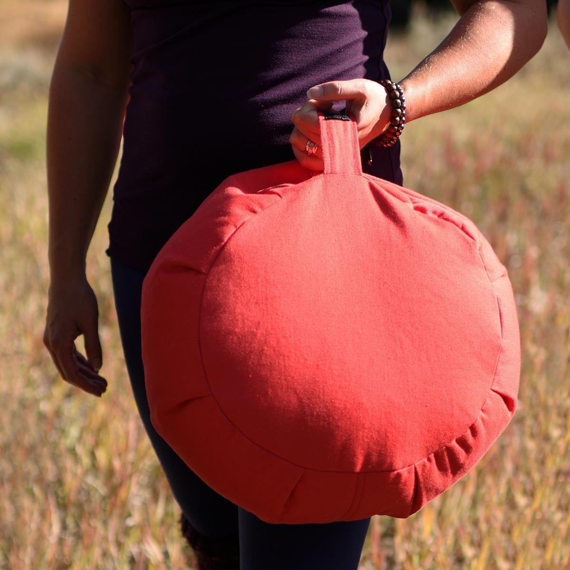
> The coral red cushion width?
380 mm
